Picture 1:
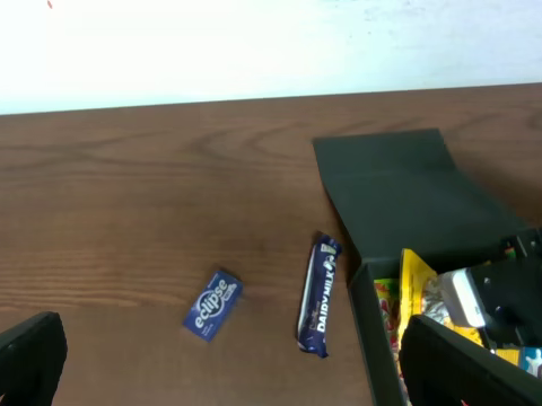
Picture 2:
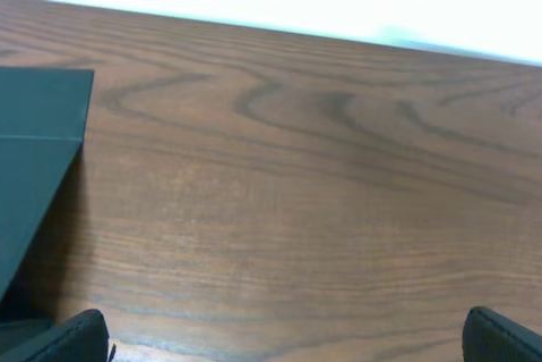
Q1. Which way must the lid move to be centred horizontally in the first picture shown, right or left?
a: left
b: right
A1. a: left

